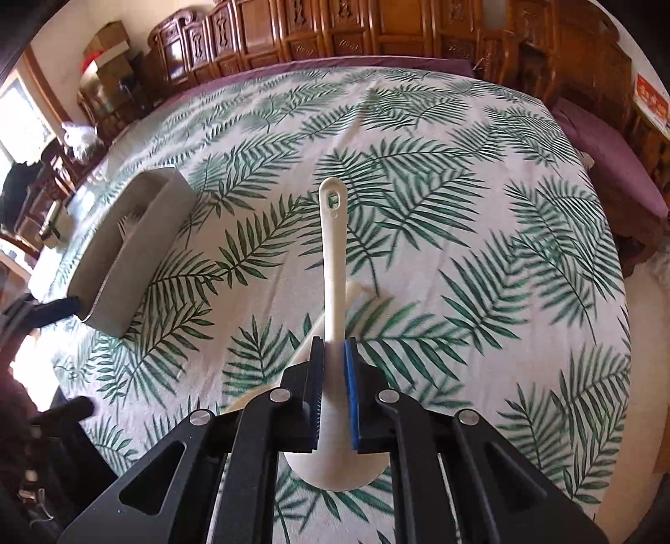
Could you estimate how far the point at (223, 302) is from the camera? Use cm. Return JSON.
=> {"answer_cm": 20.6}
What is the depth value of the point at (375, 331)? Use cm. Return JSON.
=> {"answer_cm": 17.5}
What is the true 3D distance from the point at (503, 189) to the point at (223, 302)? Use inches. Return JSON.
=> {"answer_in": 11.5}
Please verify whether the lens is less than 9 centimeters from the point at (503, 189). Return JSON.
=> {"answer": false}
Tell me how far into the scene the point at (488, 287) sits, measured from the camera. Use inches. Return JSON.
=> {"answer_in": 6.8}
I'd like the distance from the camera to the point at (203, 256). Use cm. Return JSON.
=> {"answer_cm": 23.5}
